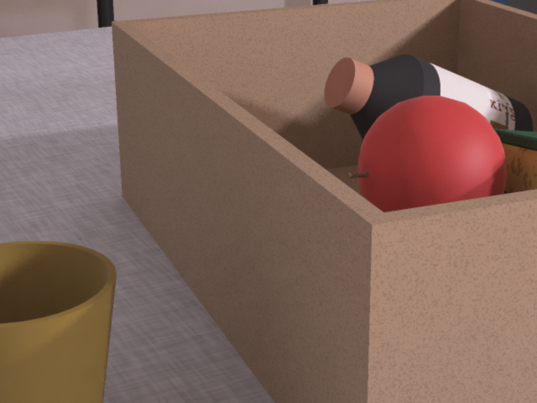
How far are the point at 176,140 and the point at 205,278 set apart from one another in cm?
7.7

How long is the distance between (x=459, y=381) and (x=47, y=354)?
0.152m

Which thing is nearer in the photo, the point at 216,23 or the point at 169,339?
the point at 169,339

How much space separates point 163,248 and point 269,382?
0.584ft

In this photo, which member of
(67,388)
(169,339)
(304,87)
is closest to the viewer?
(67,388)

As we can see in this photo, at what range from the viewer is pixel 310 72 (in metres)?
0.745

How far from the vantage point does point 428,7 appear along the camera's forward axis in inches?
29.99

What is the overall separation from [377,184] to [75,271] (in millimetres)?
142

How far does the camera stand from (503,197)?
1.256 ft

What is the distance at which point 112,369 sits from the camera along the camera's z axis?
51.2 cm

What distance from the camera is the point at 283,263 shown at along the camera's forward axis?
17.62 inches

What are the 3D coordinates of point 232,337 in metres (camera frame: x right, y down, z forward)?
(-0.018, 0.067, 0.531)

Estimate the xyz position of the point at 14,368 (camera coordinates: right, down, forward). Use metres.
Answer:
(-0.093, 0.061, 0.394)

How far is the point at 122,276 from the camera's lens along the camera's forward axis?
0.612 metres

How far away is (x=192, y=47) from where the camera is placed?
27.90 inches

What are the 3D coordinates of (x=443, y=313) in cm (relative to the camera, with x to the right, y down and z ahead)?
(6.2, 4.0, 38.3)

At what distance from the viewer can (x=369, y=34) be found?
752 mm

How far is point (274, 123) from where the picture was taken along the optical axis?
0.748 meters

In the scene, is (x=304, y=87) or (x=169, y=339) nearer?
(x=169, y=339)

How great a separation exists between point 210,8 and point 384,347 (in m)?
2.900

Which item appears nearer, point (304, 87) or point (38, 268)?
point (38, 268)

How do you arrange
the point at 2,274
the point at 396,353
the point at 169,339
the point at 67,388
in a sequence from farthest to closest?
1. the point at 169,339
2. the point at 2,274
3. the point at 67,388
4. the point at 396,353

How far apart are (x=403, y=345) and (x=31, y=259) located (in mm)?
169
